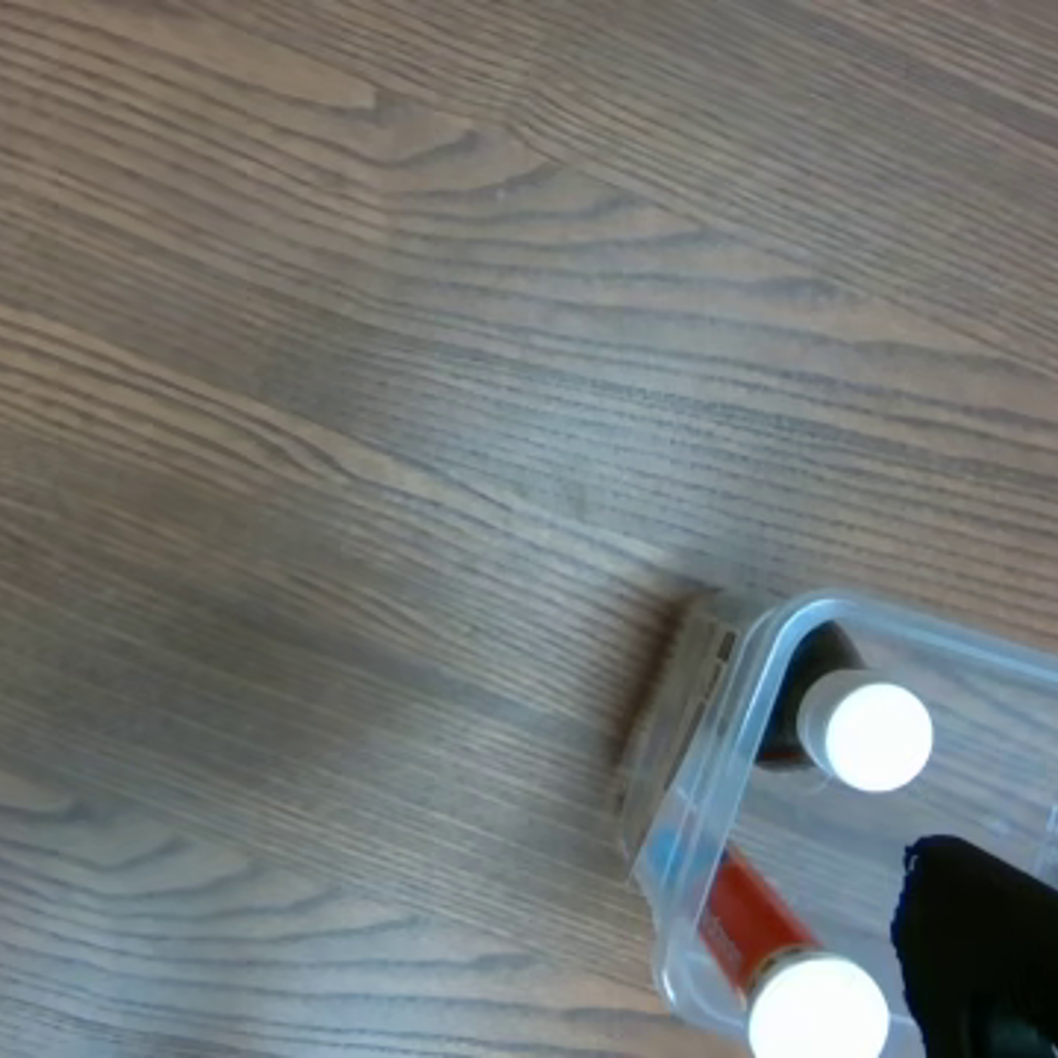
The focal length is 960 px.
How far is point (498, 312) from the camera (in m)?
0.352
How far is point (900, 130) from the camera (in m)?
0.360
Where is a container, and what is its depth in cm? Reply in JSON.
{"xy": [1053, 724], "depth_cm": 37.8}
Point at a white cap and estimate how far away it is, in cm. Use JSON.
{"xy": [818, 1000], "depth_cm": 22.9}
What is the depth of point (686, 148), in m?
0.354
